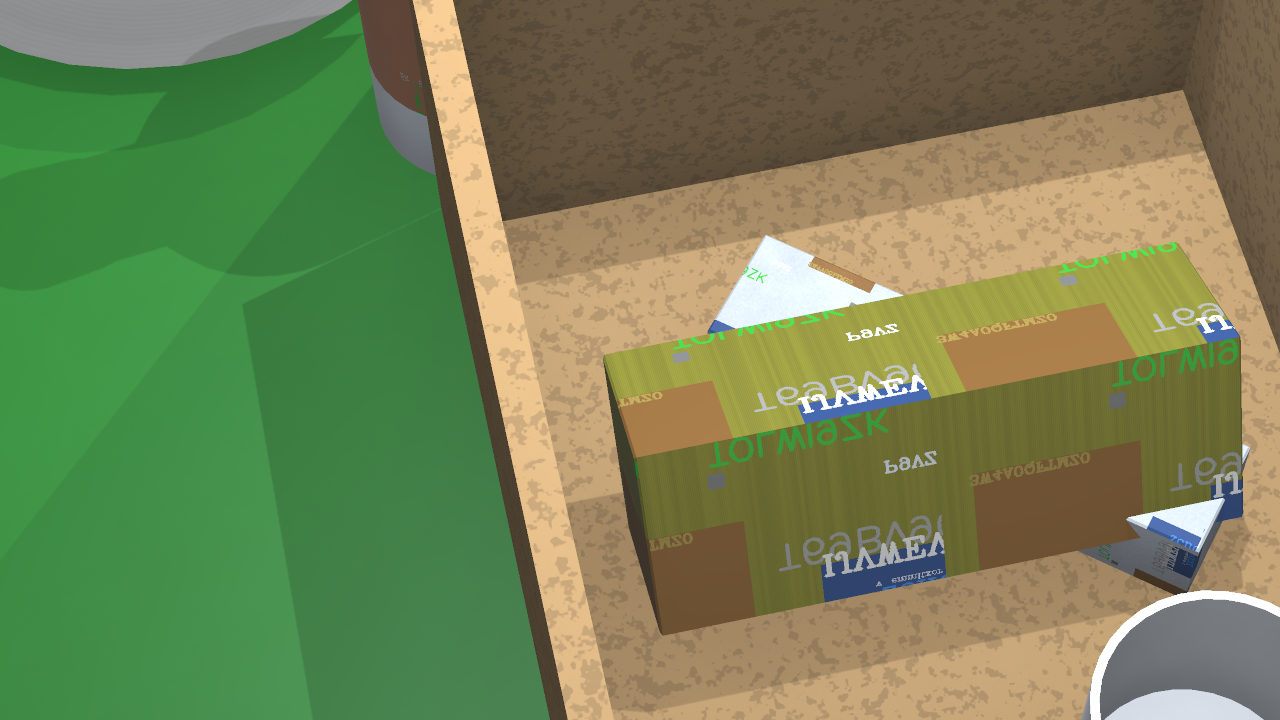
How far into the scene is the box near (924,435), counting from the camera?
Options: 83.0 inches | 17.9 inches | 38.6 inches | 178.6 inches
38.6 inches
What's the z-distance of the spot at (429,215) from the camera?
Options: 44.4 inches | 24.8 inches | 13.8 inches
44.4 inches
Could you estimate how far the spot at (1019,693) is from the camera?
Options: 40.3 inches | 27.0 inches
40.3 inches
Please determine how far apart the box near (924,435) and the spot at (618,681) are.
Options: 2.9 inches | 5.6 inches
5.6 inches
